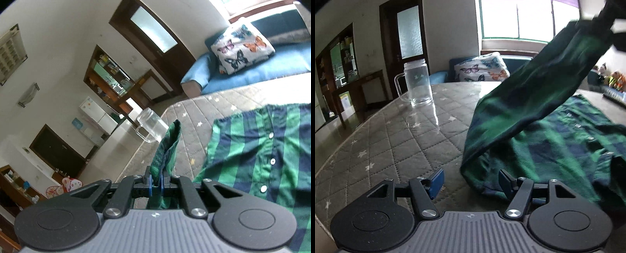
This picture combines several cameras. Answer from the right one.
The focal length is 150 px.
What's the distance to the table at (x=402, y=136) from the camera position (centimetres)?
30.1 centimetres
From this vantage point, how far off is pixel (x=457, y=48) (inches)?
71.6 inches
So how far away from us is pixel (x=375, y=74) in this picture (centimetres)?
196.0 centimetres
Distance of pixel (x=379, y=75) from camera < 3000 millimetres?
Yes
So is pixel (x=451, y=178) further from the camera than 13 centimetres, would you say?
Yes
